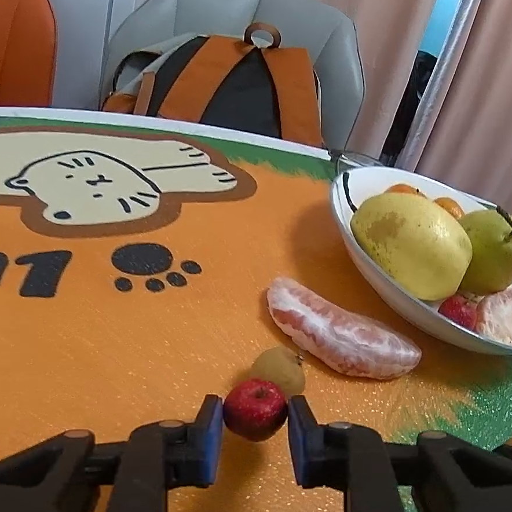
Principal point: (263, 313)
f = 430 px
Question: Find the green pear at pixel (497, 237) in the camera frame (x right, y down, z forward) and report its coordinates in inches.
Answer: (6.1, -1.7, 9.6)

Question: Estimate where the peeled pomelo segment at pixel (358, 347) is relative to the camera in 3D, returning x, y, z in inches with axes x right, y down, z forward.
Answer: (2.0, 0.9, 8.4)

